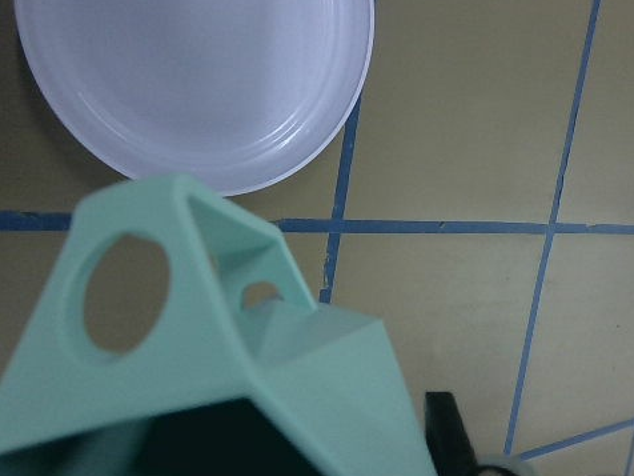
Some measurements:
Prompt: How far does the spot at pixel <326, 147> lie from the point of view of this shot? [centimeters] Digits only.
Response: 41.6

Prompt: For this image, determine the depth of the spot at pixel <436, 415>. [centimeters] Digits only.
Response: 14.4

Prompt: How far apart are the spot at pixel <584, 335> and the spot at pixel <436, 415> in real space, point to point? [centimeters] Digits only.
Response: 56.0

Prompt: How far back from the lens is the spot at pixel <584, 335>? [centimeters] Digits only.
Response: 63.9

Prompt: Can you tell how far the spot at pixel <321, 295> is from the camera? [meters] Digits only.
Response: 0.446

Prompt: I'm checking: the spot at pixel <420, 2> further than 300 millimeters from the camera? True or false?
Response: True

